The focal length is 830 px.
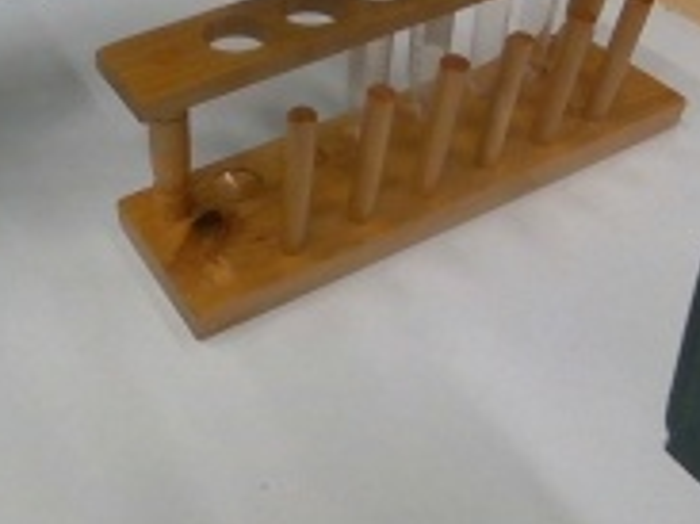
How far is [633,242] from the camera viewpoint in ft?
1.131

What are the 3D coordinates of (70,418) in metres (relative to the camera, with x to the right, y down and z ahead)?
(-0.091, 0.052, 0.264)

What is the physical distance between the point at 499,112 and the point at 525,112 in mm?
51

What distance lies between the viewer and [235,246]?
30.4 cm

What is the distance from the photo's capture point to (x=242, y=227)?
310mm

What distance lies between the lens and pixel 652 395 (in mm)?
295

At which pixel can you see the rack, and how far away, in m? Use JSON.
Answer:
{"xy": [441, 174], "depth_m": 0.339}

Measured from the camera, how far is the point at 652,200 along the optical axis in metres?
0.363

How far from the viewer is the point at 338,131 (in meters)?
0.354

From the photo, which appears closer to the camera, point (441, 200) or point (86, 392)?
point (86, 392)

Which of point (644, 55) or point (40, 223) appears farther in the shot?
point (644, 55)

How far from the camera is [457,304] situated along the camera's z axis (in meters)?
0.315

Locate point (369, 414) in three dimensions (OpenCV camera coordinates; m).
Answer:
(0.005, 0.049, 0.278)

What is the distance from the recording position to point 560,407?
28.8 centimetres

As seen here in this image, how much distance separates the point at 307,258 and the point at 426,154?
0.059 metres

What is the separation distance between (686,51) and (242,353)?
0.285m

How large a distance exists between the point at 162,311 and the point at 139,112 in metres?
0.080

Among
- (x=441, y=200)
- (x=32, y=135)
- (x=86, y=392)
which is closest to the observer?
(x=86, y=392)
